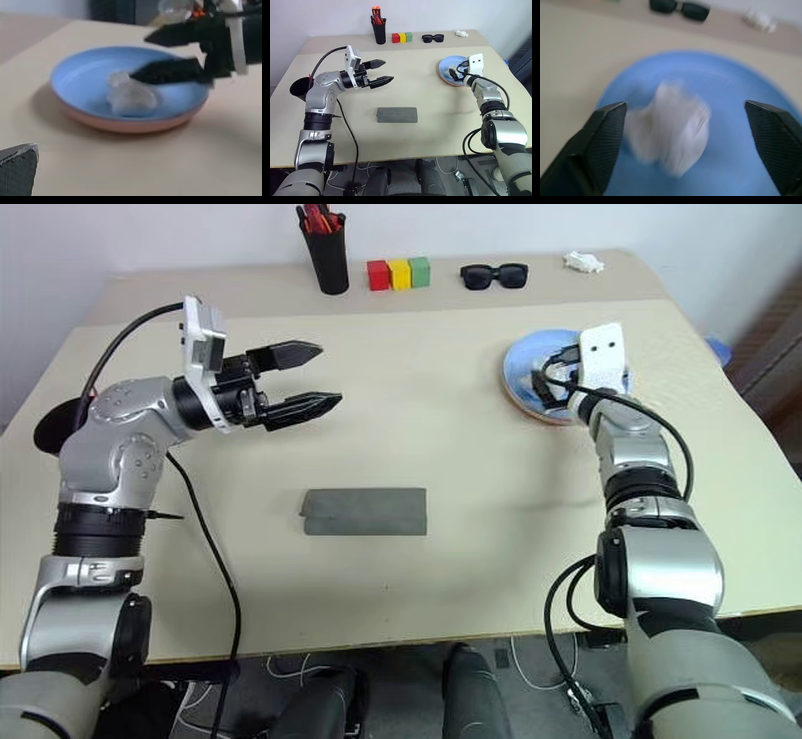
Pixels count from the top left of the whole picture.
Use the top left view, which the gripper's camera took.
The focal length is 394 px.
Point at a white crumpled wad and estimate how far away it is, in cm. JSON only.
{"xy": [129, 91], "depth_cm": 42.6}
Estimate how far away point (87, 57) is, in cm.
53.1
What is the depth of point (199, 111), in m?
0.459
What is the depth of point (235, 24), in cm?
36.2
